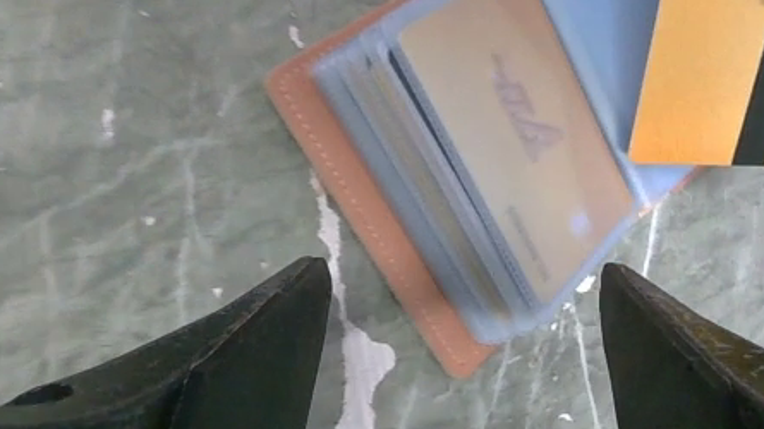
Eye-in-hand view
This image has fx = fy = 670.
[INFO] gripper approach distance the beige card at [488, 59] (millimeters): 66
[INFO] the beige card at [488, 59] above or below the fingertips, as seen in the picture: above
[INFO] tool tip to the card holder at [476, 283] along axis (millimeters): 21
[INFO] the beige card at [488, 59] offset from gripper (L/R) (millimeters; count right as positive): 3
